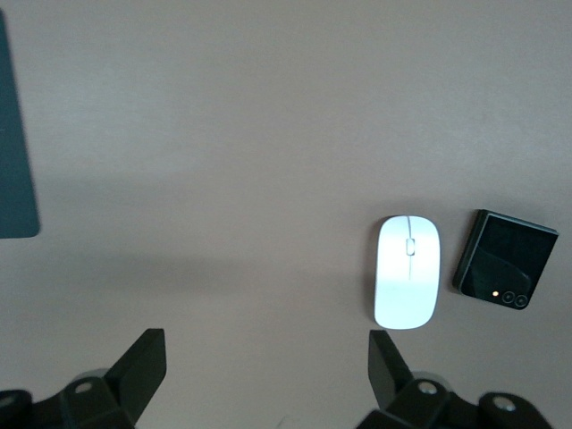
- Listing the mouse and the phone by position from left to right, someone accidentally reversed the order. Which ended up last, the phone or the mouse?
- The mouse
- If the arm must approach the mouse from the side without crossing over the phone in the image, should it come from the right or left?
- Left
